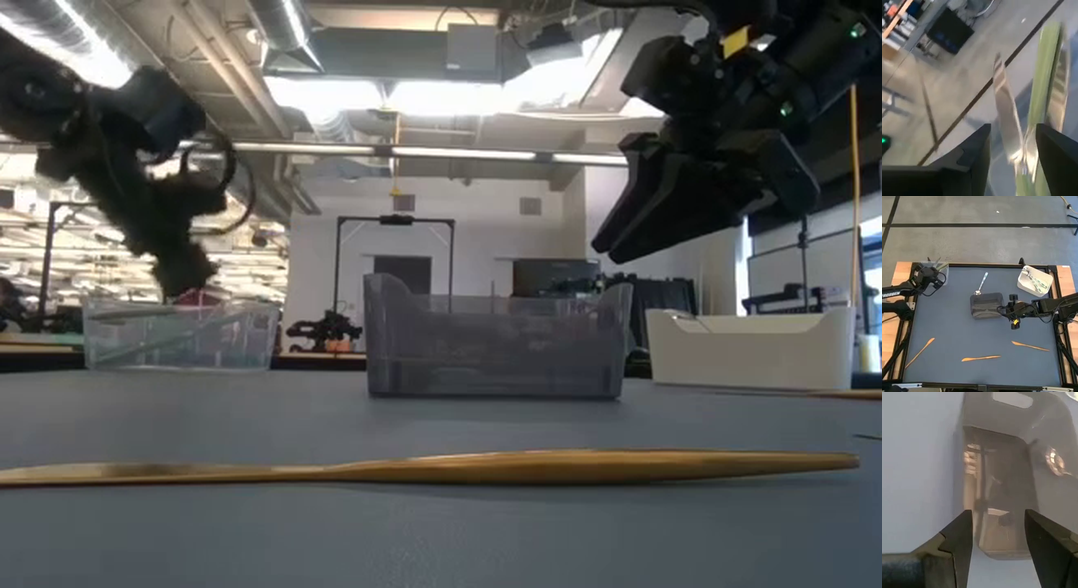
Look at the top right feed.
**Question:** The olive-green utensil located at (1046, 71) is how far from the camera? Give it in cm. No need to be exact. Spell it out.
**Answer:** Fifteen centimetres.

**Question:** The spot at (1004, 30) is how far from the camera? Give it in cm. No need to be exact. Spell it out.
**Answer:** One hundred ninety-six centimetres.

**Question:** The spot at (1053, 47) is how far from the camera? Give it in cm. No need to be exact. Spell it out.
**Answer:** Fifteen centimetres.

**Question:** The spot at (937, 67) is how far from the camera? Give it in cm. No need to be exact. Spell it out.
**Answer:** Two hundred eighty-four centimetres.

